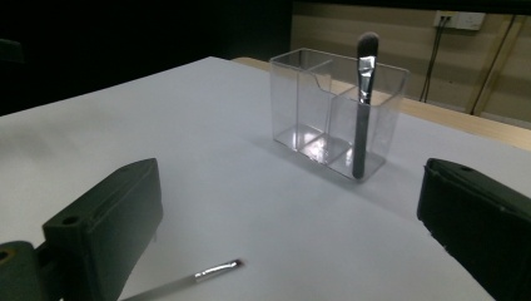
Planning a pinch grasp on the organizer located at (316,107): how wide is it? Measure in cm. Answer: 13.0
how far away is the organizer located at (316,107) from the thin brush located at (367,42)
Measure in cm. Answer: 7.9
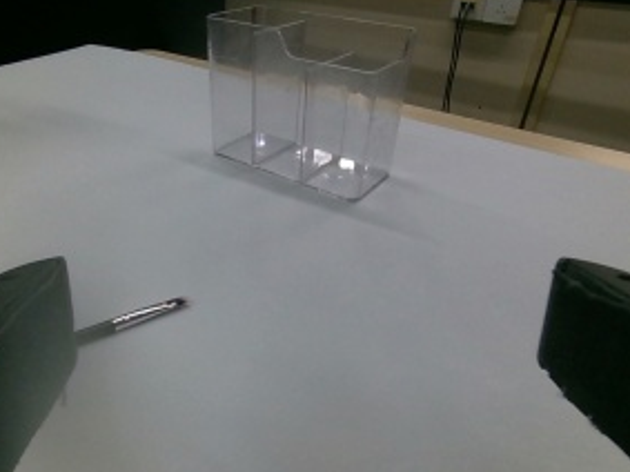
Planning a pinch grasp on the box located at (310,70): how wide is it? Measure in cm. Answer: 12.9
